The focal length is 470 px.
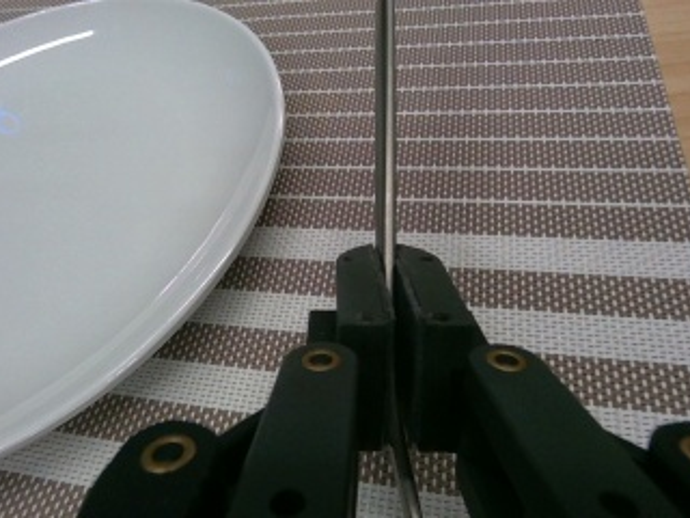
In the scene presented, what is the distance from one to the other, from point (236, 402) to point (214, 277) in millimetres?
32

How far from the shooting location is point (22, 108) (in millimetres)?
196

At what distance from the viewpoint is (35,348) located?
0.13m

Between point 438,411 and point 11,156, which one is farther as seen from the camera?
point 11,156

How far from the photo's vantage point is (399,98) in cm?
16.8

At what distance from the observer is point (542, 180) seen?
0.14 meters

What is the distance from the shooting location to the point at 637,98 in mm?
150

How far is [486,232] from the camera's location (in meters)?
0.13

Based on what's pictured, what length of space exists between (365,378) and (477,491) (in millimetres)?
24

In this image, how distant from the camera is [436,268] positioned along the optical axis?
92 mm

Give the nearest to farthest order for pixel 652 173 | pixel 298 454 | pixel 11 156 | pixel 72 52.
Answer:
pixel 298 454 < pixel 652 173 < pixel 11 156 < pixel 72 52

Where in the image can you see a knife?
(384, 130)

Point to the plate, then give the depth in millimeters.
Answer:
(50,216), 161 millimeters

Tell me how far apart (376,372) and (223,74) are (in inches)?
5.61

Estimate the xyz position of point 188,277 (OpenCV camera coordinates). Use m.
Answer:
(-0.040, 0.005, 0.121)

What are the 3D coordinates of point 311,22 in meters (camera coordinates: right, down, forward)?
(-0.015, -0.103, 0.203)

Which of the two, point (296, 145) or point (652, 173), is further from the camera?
point (296, 145)

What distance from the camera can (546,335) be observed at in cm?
11.5

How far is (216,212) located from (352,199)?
42 millimetres
